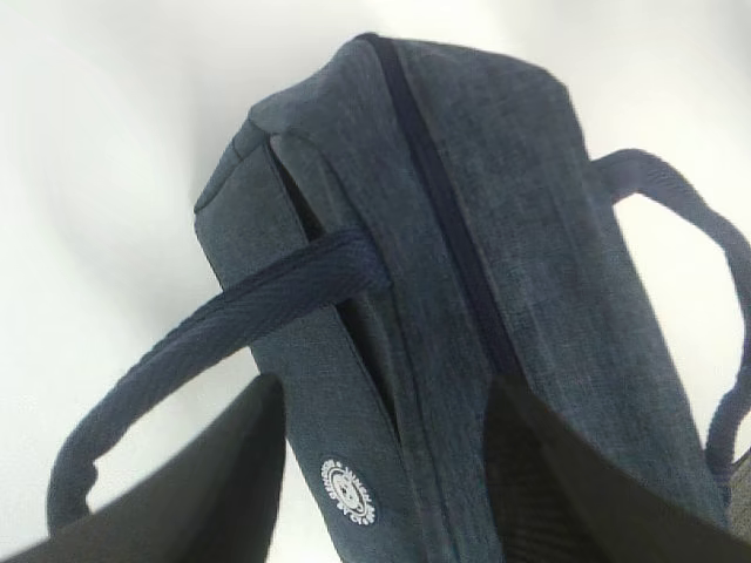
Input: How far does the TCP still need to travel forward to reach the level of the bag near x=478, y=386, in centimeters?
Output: 5.0
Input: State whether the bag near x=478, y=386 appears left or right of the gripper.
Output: right
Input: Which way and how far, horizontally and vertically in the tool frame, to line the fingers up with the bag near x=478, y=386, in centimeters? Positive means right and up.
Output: [2.8, -2.1]
